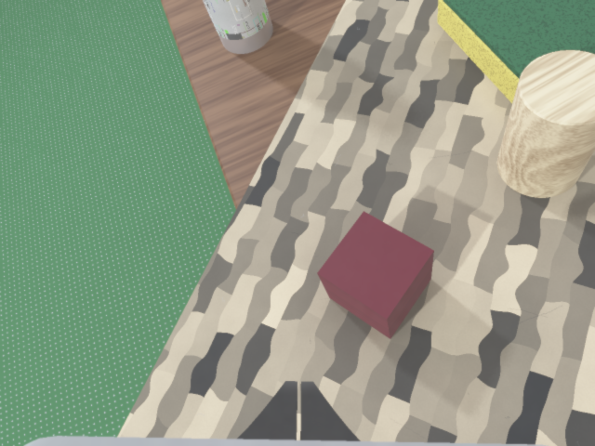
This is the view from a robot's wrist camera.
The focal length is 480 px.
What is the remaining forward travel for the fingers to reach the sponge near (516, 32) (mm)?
186 millimetres.
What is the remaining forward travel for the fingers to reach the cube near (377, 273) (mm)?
109 millimetres.
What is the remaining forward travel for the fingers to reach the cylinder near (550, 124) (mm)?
103 millimetres.
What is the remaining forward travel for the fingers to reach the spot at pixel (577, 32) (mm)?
176 millimetres.
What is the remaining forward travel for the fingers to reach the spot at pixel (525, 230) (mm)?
148 millimetres.
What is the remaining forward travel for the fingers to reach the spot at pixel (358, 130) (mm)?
210 millimetres.
